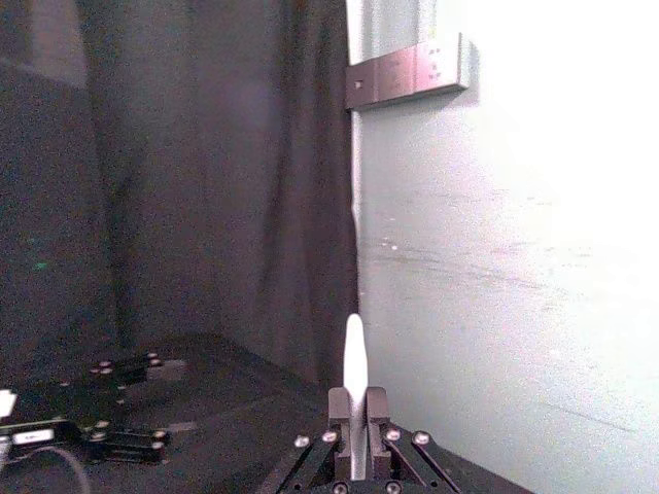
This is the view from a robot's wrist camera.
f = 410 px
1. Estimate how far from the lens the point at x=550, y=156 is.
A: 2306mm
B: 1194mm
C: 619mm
C
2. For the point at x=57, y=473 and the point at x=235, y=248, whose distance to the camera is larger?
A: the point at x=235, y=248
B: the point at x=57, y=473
A
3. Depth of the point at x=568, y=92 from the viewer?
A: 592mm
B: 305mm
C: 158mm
A
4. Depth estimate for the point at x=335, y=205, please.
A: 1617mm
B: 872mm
B
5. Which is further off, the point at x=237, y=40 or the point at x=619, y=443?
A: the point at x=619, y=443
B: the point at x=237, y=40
B
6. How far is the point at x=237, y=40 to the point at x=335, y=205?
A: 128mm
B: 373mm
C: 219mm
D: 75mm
B
